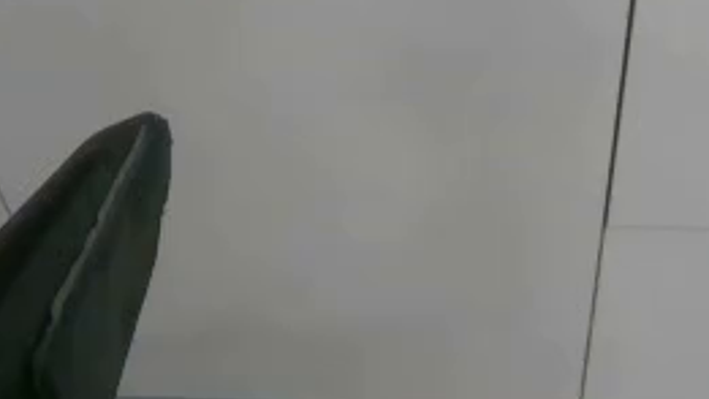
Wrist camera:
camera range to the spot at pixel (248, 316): 76 centimetres
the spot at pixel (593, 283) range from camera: 65 centimetres
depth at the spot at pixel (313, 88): 56 centimetres
